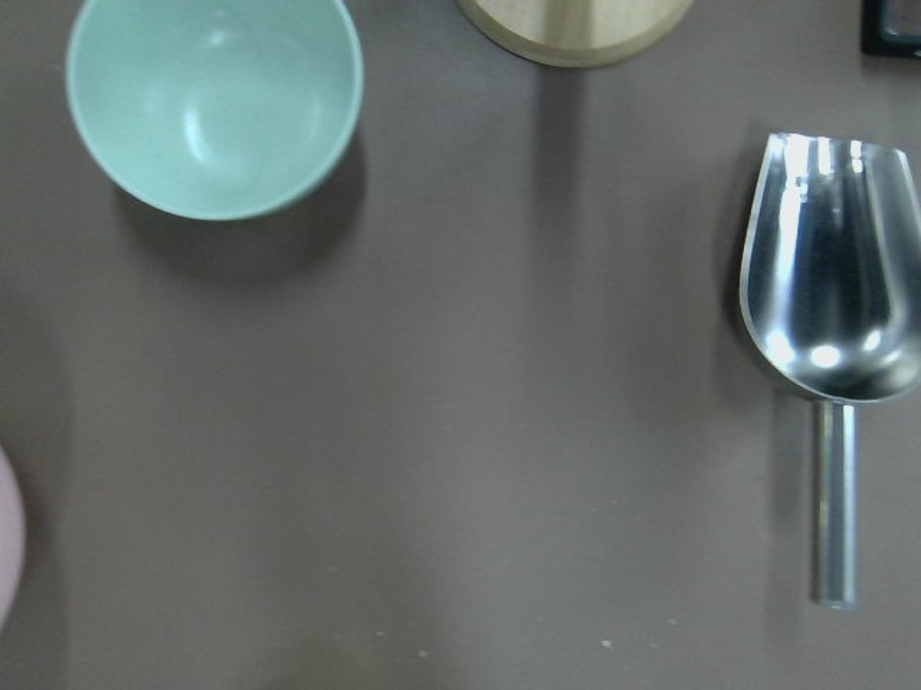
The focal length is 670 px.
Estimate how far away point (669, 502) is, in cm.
35.3
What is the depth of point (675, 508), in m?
0.353
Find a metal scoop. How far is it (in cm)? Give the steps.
Pixel: (829, 286)
Endpoints: (830, 138), (830, 605)
Apparent span = 605 − 138 = 467 px
Actual span ≈ 23.2 cm
Depth = focal length × actual span ÷ apparent span = 670 × 23.2 ÷ 467 = 33.3 cm
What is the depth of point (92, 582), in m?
0.351
